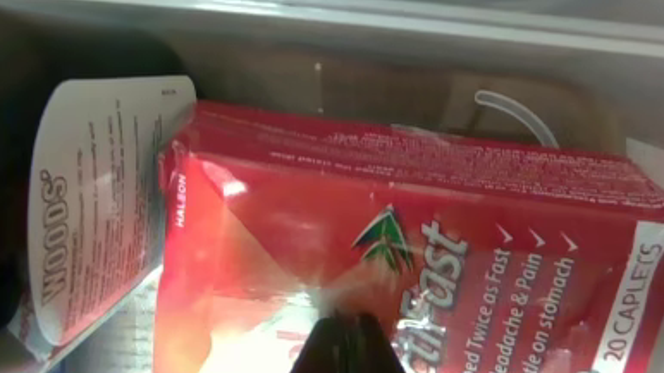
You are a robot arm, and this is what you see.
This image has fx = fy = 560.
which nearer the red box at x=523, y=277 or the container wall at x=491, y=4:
The red box.
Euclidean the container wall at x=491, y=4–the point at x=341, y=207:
0.06 m.
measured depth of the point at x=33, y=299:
0.08 m.
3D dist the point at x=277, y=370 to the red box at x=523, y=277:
0.05 m.
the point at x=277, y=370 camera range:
0.10 m.
